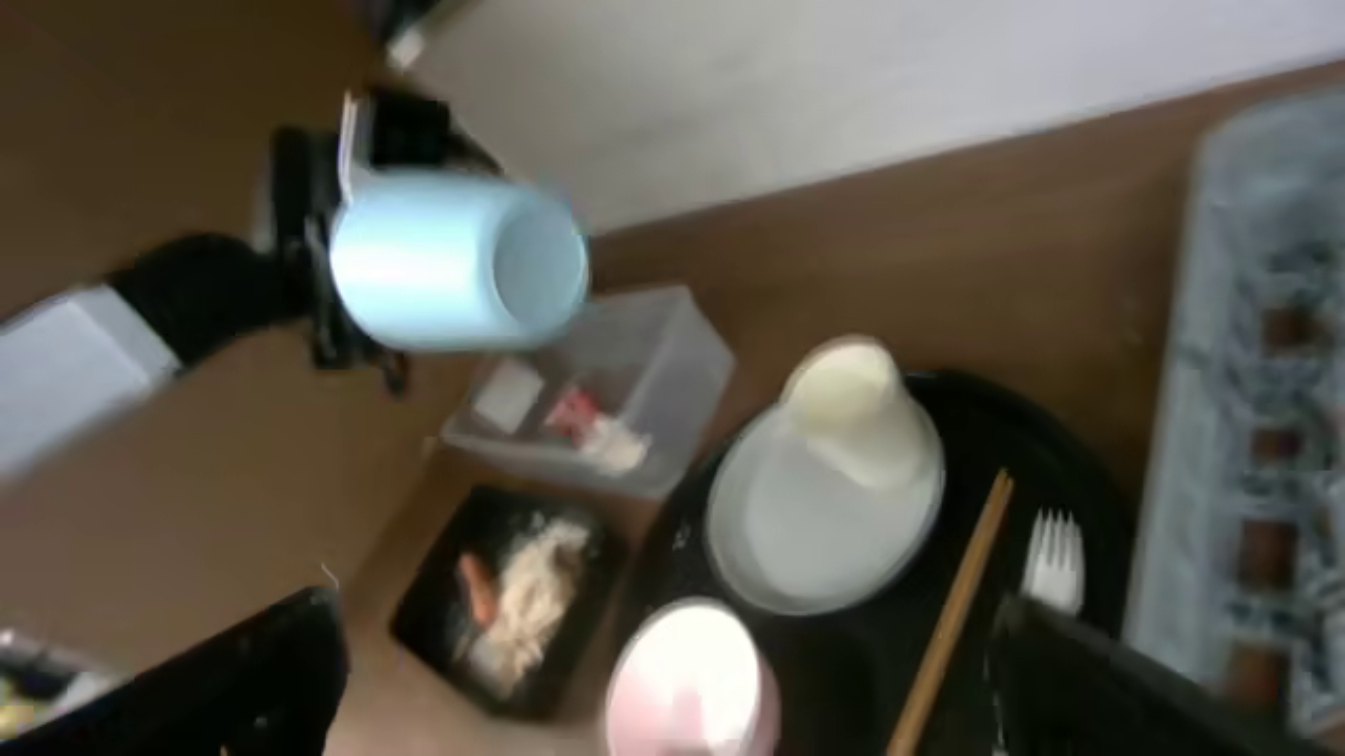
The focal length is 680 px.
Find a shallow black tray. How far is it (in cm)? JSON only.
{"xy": [497, 513], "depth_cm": 78.4}
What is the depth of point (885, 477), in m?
0.44
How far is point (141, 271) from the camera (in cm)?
32.8
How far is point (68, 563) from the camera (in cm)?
72.6
